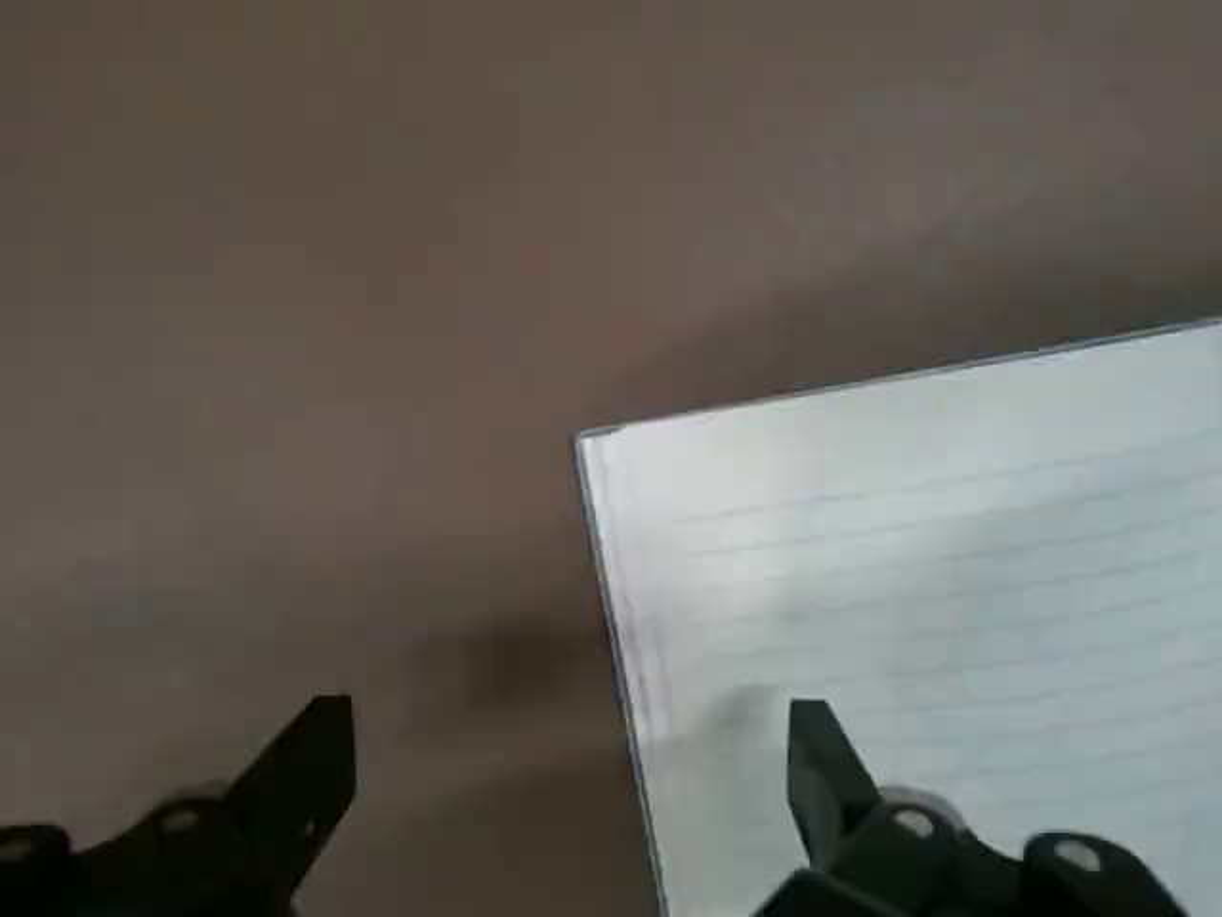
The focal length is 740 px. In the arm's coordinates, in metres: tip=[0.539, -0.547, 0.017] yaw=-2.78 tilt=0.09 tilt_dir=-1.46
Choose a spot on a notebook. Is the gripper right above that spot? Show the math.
Notebook: pixel (965, 554)
Going straight down, the gripper lands at: (579, 673)
Gap right in the image ≈ 0.088 m
Gap up in the image ≈ 0.031 m
Image right, in the arm's axes = (cos(yaw), sin(yaw)) = (cos(-2.78), sin(-2.78)) = (-0.935, -0.354)
Image up, in the arm's axes = (-sin(yaw), cos(yaw)) = (0.354, -0.935)
Move = gap right × image right + gap up × image up = 0.088 × (-0.935, -0.354) + 0.031 × (0.354, -0.935) = (-0.071, -0.060) m
New position = tip + move = (0.539, -0.547) + (-0.071, -0.060) = (0.468, -0.607) m
Length of the move = √((-0.071)² + (-0.060)²) = 0.093 m
Lined up (within 0.02 m)? 0.093 ≥ 0.02, so no
